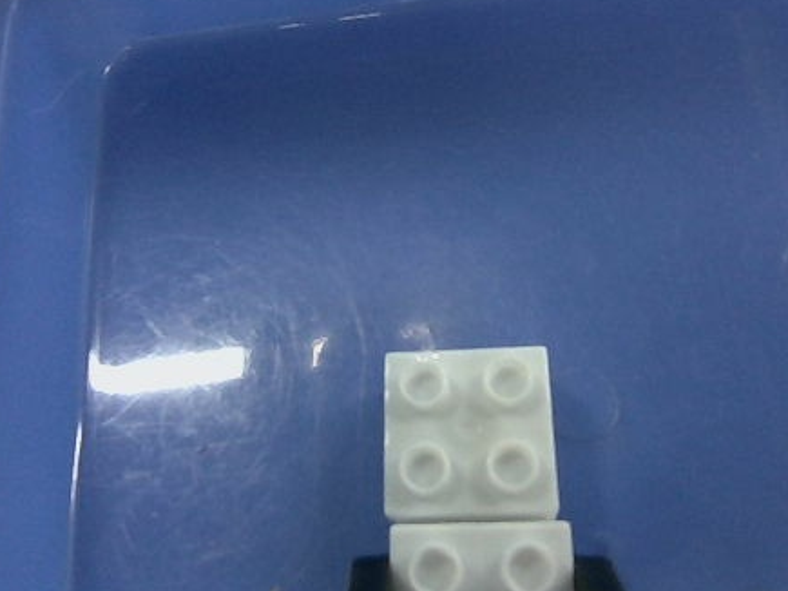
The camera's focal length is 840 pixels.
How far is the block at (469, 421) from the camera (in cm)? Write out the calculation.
Actual span ≈ 3.2 cm
Endpoints: (468, 349), (471, 518)
Span in the image = √((471 - 468)² + (518 - 349)²) = 169 px
Distance = focal length · actual span / span in the image = 840 · 3.2 / 169 = 15.9 cm
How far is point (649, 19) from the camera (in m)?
0.22
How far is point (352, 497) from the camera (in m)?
0.18
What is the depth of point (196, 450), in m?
0.18
